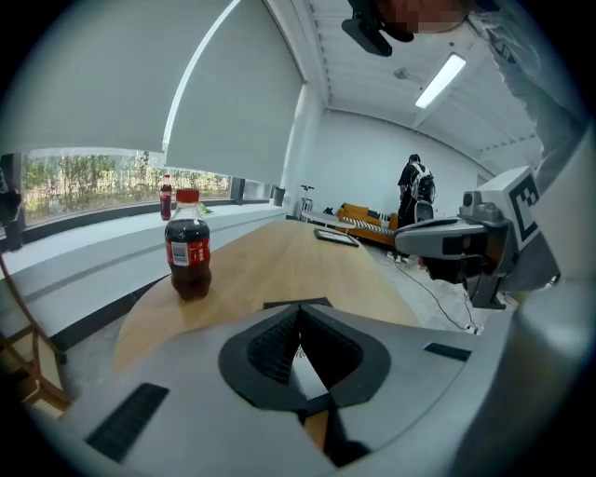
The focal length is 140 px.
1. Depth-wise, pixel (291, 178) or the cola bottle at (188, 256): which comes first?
The cola bottle at (188, 256)
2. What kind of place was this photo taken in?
An indoor room with white walls
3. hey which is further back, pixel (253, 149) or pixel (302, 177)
Pixel (302, 177)
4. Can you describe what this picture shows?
A wide-angle view over a gripper shows a wooden table with a bottle of dark drink on it, a window with blinds to the left, and a person wearing a backpack in the background.
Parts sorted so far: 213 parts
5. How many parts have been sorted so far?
213 parts
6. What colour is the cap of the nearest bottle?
Red
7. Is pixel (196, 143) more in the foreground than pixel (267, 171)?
Yes
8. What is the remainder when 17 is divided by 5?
The remainder is 2.
